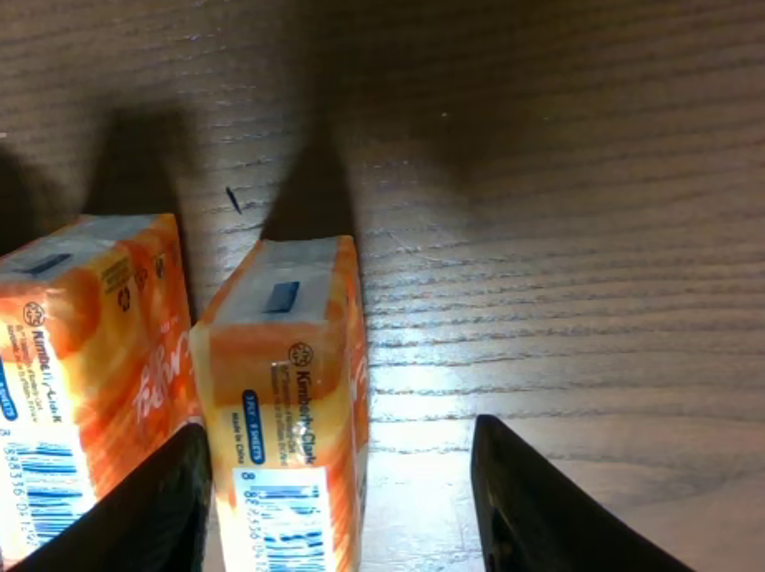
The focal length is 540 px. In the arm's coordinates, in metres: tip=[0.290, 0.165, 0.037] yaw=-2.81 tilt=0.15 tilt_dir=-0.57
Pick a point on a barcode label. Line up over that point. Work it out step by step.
Barcode label: at (281, 496)
Spot straight below the gripper: (329, 468)
Error right in the picture ≈ -0.008 m
Error up in the picture ≈ -0.005 m
Picture right, in the arm's axes = (cos(yaw), sin(yaw)) = (cos(-2.81), sin(-2.81)) = (-0.946, -0.326)
Picture up, in the arm's axes = (-sin(yaw), cos(yaw)) = (0.326, -0.946)
Move = error right · picture right + error up · picture up = -0.008 · (-0.946, -0.326) + (-0.005) · (0.326, -0.946) = (0.006, 0.007) m
Goal = tip + move = (0.290, 0.165) + (0.006, 0.007) = (0.296, 0.172) m
Distance to move = √(0.006² + 0.007²) = 0.009 m
Lined up to begin with (within 0.02 m)? 0.009 < 0.02, so yes
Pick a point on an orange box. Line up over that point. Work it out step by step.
Orange box: at (63, 322)
Spot straight below the gripper: (329, 468)
Error right in the picture ≈ -0.044 m
Error up in the picture ≈ 0.026 m
Picture right, in the arm's axes = (cos(yaw), sin(yaw)) = (cos(-2.81), sin(-2.81)) = (-0.946, -0.326)
Picture up, in the arm's axes = (-sin(yaw), cos(yaw)) = (0.326, -0.946)
Move = error right · picture right + error up · picture up = -0.044 · (-0.946, -0.326) + 0.026 · (0.326, -0.946) = (0.050, -0.010) m
Goal = tip + move = (0.290, 0.165) + (0.050, -0.010) = (0.340, 0.155) m
Distance to move = √(0.050² + (-0.010)²) = 0.051 m
Lined up to begin with (within 0.02 m)? 0.051 ≥ 0.02, so no
